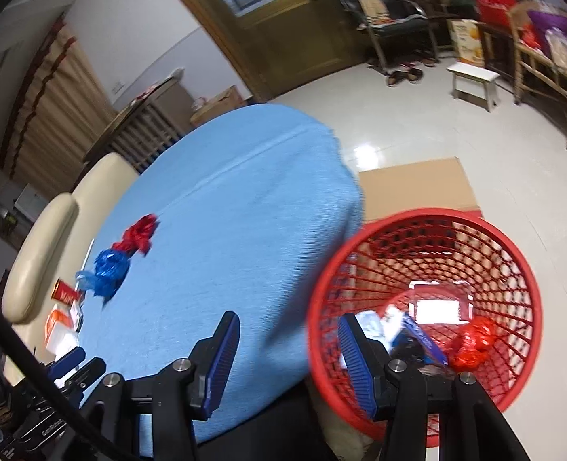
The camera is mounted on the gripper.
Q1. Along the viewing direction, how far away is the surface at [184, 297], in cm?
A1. 27.5 centimeters

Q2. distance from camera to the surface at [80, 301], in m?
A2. 0.486 meters

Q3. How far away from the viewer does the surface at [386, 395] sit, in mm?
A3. 59 millimeters

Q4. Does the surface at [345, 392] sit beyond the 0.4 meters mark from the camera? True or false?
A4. false

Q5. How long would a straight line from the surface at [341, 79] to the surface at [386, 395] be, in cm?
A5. 250.4 centimeters

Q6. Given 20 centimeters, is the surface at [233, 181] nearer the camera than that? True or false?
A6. false

